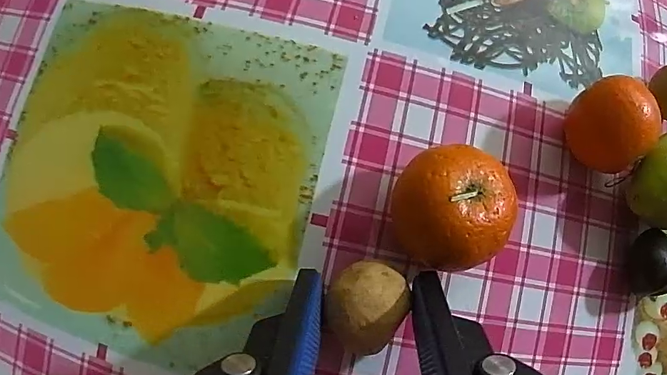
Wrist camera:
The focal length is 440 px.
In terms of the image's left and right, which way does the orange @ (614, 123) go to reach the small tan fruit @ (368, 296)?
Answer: left
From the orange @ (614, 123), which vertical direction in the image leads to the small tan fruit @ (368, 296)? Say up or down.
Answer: down
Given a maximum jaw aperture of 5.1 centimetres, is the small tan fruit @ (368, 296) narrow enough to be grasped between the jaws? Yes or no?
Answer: yes
